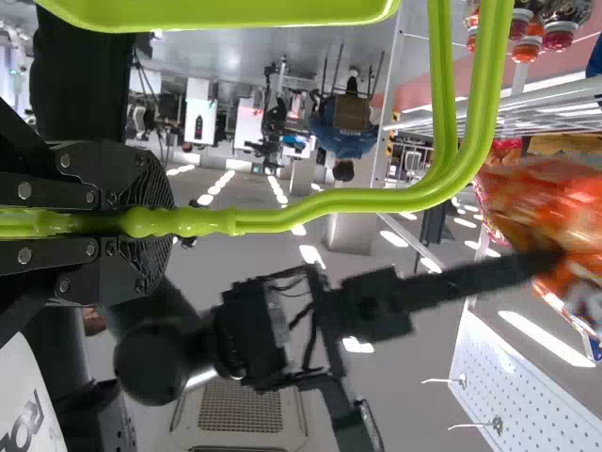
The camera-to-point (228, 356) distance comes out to 0.32 m.
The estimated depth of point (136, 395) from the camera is 0.30 m.
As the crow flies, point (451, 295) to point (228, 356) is 0.20 m.
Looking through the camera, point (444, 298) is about 0.30 m away.
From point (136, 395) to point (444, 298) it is 0.27 m.
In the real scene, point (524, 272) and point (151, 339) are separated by 0.30 m, point to point.
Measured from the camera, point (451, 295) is 0.30 m away.
